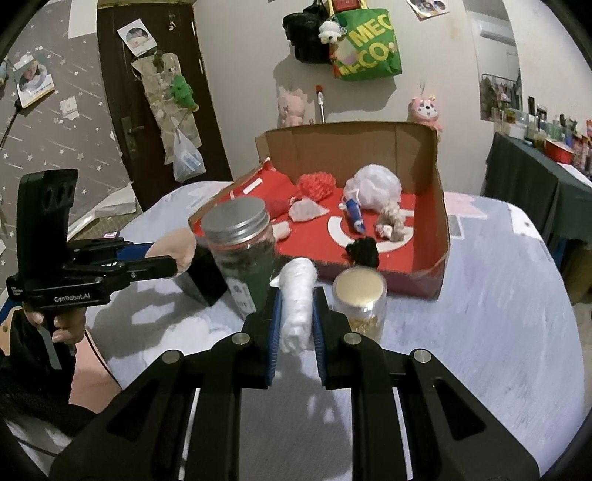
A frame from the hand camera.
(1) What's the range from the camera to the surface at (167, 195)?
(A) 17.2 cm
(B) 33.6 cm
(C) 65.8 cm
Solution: C
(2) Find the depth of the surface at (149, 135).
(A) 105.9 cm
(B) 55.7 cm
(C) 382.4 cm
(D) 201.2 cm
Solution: A
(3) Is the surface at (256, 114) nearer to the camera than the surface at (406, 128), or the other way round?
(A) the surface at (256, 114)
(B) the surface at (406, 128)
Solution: B
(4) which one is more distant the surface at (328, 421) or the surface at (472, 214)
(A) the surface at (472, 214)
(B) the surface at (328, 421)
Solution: A
